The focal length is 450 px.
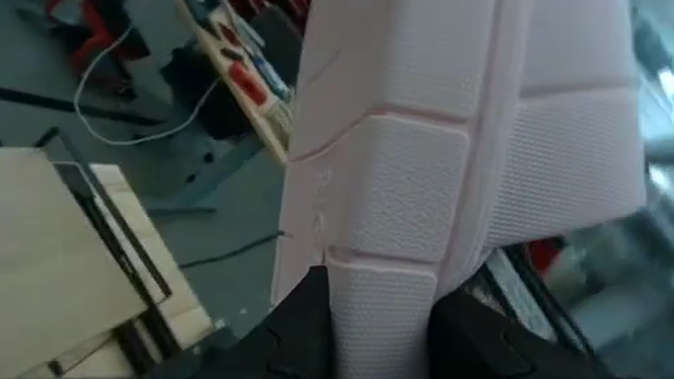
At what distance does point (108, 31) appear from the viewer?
8.126 feet

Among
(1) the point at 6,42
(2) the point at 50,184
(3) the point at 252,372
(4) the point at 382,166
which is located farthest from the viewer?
(1) the point at 6,42

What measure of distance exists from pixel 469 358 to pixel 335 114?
63 mm

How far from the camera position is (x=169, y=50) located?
276.1 cm

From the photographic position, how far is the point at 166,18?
2.761 m

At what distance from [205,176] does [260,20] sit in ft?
3.548

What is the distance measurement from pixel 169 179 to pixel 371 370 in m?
2.705

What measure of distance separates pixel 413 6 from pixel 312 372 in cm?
6.5

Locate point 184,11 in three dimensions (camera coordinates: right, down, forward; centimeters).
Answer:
(-68.6, -79.8, 204.9)

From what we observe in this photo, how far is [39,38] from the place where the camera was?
96.53 inches

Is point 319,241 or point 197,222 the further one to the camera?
point 197,222

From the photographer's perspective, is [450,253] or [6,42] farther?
[6,42]

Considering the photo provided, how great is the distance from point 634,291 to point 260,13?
3973mm

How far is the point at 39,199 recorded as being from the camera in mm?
415

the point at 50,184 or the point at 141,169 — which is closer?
the point at 50,184

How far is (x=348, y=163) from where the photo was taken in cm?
9.0

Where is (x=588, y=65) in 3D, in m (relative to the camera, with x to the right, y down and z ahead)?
(0.050, -0.025, 0.091)

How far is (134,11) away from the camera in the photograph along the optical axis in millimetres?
2761

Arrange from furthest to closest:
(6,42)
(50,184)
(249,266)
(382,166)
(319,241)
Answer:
(249,266)
(6,42)
(50,184)
(319,241)
(382,166)

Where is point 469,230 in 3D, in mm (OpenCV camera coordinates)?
(25, 8, 84)

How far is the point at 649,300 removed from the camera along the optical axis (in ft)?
13.105

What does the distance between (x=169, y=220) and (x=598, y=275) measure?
3.849 m

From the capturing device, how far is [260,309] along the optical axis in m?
2.664
